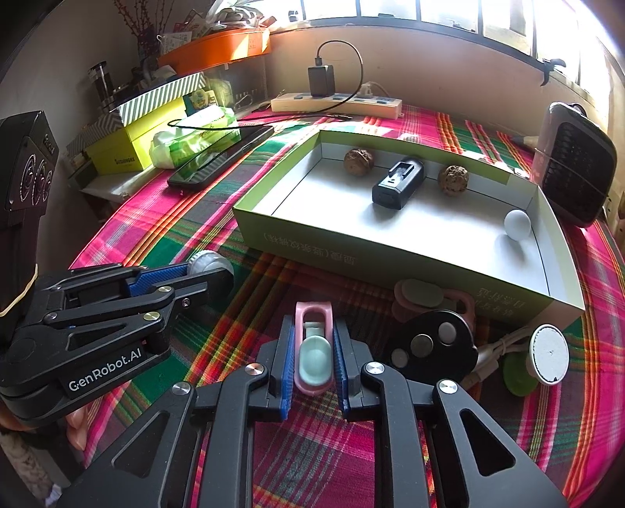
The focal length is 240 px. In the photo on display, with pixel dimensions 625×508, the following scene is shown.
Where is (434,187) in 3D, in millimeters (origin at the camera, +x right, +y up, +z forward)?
(117, 70, 199)

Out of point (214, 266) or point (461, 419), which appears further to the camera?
point (214, 266)

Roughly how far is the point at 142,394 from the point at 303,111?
1.589 feet

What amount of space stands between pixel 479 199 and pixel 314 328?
19.9 cm

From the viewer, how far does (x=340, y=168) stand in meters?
0.230

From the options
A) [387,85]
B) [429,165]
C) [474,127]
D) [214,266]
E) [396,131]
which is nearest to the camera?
[214,266]

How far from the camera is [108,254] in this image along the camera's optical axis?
0.642 ft

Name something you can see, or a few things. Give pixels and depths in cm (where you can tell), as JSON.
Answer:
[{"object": "box", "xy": [395, 258], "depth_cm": 11.6}, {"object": "black disc", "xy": [430, 344], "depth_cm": 9.1}, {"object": "white puck", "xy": [547, 360]}]

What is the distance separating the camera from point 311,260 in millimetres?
147

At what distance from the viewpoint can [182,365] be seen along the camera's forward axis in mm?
120

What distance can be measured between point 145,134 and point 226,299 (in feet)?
1.234

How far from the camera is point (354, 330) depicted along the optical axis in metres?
0.127

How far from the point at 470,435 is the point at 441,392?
1.9 cm

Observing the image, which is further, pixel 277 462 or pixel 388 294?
pixel 388 294

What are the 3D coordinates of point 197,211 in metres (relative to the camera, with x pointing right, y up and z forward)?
(-0.112, 0.050, 0.215)

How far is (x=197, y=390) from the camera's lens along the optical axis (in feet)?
0.224

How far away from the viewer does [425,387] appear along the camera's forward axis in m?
0.069

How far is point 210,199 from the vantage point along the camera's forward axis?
0.225 metres
